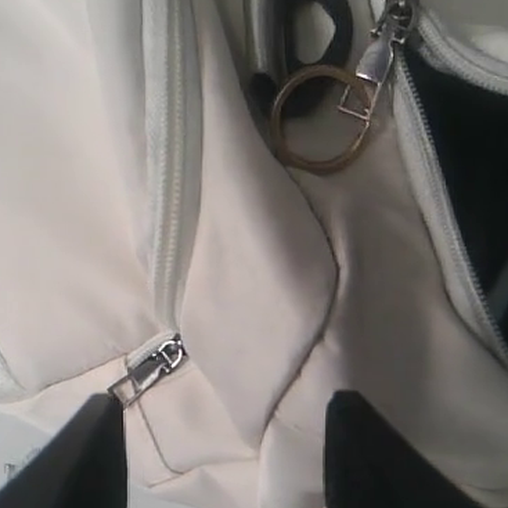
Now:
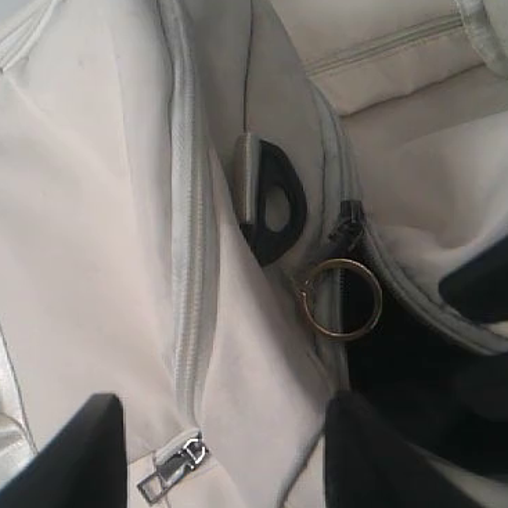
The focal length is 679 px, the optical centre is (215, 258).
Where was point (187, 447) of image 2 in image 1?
[162, 350]
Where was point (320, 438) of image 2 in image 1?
[318, 343]
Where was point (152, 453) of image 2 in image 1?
[125, 355]
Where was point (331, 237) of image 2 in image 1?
moved
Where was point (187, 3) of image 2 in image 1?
out of view
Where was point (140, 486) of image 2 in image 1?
[111, 390]
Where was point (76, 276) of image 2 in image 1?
[41, 161]
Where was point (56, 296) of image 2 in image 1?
[18, 184]
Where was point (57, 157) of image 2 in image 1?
[18, 21]
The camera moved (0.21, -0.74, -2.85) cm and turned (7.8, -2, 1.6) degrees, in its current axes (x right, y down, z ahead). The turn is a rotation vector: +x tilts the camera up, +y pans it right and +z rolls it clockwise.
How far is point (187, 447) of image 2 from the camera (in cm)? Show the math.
Same point in image 1: (162, 350)
Lens distortion: small
Corrected for the turn = (162, 350) rotated by (-7.8, 2, -1.6) degrees = (189, 447)
Disparity in x = 189 − 187 = 2 px, too small to triangulate
Depth by eye ≈ 28.6 cm
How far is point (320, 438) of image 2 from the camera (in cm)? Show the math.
Same point in image 1: (318, 343)
Lens distortion: small
Corrected for the turn = (318, 343) rotated by (-7.8, 2, -1.6) degrees = (349, 437)
Disparity in x = 349 − 320 = 29 px
Pixels from centre = 349 − 215 = 134 px
Depth = (focal length × move right − pixels from centre × move ahead) / disparity = (679 × 0.21 − 134 × (-2.85)) / 29 = (142.59 − (-381.9)) / 29 = 524.49 / 29 = 18.1 cm
